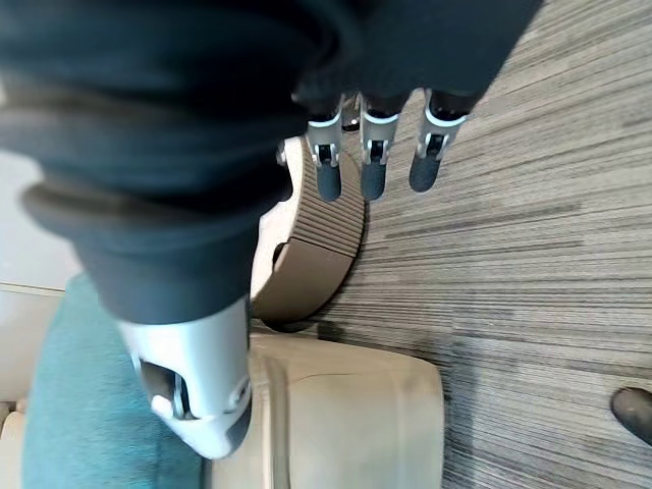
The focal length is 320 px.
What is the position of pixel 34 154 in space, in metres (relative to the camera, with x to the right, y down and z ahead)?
(-0.038, -0.014, 0.044)

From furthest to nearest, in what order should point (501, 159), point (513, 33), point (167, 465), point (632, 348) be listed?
point (501, 159) > point (632, 348) > point (167, 465) > point (513, 33)

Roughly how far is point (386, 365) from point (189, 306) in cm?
55.2

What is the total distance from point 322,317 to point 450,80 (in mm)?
868

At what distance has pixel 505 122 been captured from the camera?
0.655 metres

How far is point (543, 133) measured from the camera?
60.4cm

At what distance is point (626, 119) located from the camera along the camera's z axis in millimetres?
522

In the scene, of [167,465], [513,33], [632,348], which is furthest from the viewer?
[632,348]

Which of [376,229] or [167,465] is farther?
[376,229]

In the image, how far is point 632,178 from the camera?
51.0cm

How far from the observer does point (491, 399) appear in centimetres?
58.9

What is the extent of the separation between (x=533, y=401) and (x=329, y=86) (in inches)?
26.47

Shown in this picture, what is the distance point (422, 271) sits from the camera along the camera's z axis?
2.369 ft

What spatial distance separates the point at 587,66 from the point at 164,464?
0.874 meters

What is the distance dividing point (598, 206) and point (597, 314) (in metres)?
0.178

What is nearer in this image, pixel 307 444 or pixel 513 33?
pixel 513 33

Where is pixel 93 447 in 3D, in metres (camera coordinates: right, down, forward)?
(-0.203, 0.175, 0.298)

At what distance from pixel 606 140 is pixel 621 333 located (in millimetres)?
318

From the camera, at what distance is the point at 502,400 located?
0.576 metres

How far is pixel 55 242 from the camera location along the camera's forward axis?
3.047 feet

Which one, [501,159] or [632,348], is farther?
[501,159]

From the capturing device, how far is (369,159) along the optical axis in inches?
5.95

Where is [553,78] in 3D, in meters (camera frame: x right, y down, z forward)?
(0.459, -0.342, 0.608)
